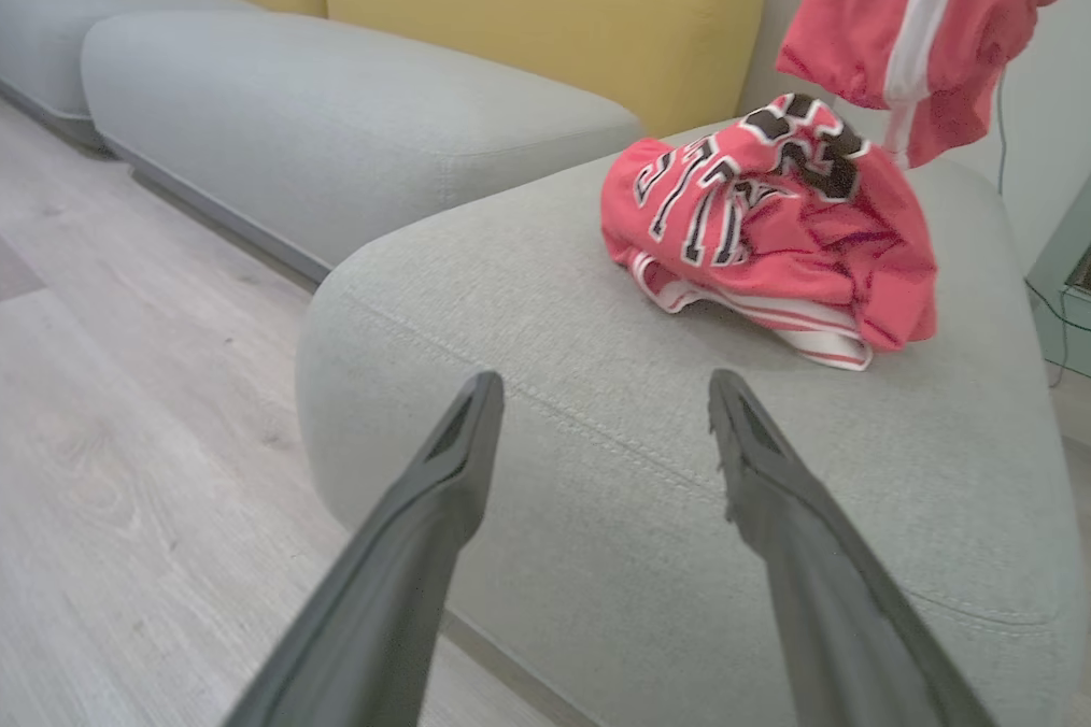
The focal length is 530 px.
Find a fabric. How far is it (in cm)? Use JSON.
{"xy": [764, 219], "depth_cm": 29.8}
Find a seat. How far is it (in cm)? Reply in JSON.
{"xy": [610, 583], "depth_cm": 29.8}
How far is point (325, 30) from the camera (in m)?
1.130
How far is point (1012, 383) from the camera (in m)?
0.369
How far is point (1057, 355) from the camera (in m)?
1.147
